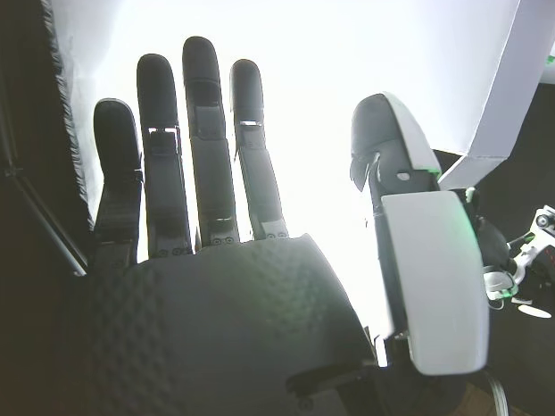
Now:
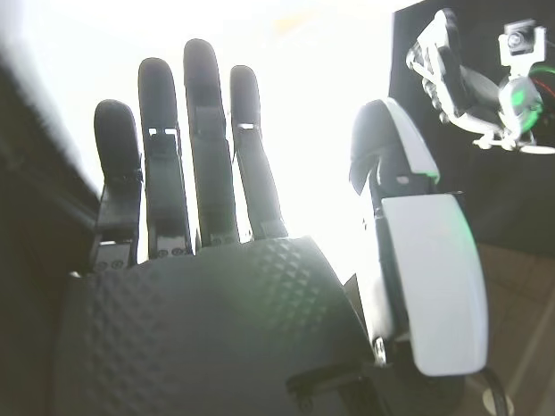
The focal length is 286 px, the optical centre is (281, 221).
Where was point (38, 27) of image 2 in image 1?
[114, 72]
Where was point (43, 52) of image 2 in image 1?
[107, 94]
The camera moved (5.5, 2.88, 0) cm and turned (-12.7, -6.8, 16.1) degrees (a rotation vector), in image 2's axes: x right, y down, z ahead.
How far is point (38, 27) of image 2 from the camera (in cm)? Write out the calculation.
Same point in image 1: (114, 72)
Lens distortion: too large to triangulate
Depth by eye ≈ 23.0 cm
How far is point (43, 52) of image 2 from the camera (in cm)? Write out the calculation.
Same point in image 1: (107, 94)
Lens distortion: too large to triangulate
Depth by eye ≈ 24.2 cm
